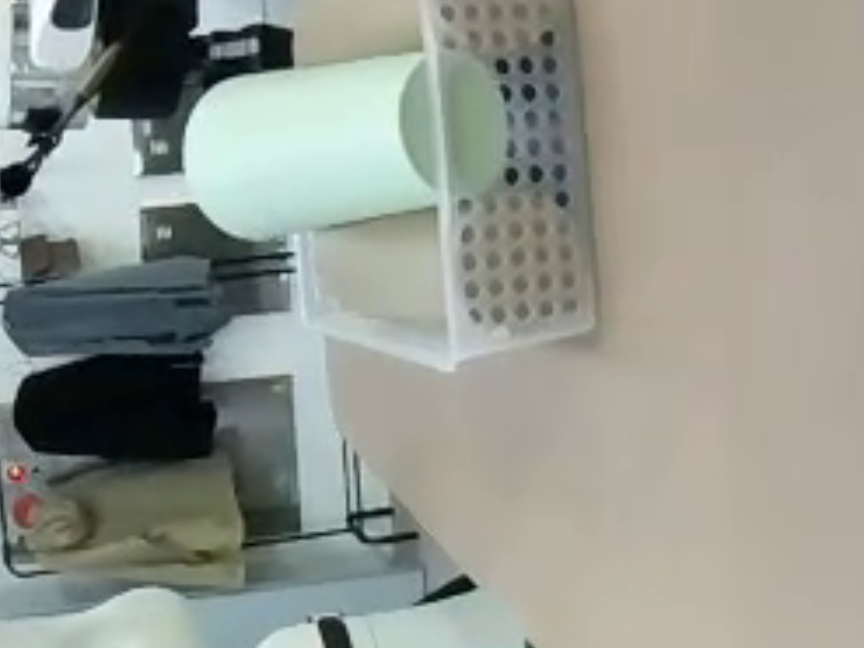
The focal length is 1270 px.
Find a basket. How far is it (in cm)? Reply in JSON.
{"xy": [522, 124], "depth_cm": 53.1}
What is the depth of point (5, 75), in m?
0.700
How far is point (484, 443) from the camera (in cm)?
74.7
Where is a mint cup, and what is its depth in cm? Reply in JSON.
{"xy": [330, 141], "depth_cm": 54.8}
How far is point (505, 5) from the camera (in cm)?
52.4
